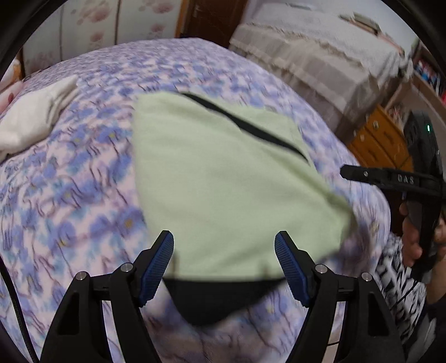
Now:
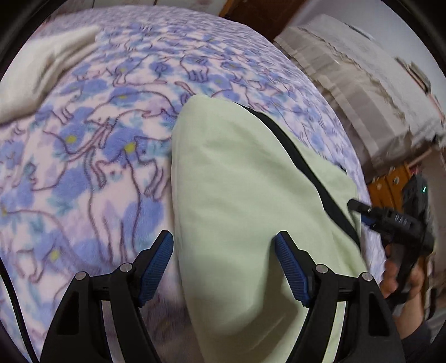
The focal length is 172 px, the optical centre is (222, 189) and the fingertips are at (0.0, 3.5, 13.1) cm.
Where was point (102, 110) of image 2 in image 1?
[93, 122]
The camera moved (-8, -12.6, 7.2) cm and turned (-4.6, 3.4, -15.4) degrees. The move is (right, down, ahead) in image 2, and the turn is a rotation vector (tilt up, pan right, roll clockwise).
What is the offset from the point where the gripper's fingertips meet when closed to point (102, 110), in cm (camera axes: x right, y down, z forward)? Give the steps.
Same point in image 1: (93, 122)
Lens distortion: too large to triangulate
Depth by eye ≈ 16.1 cm
Right of the camera ≈ -15.2 cm
Down from the camera ≈ -10.0 cm
From the fingertips = (right, down, depth) − fingertips = (-15.2, -10.0, 16.1) − (0.0, 3.5, 13.1) = (-15.2, -13.5, 3.0) cm
Between the fingers? no
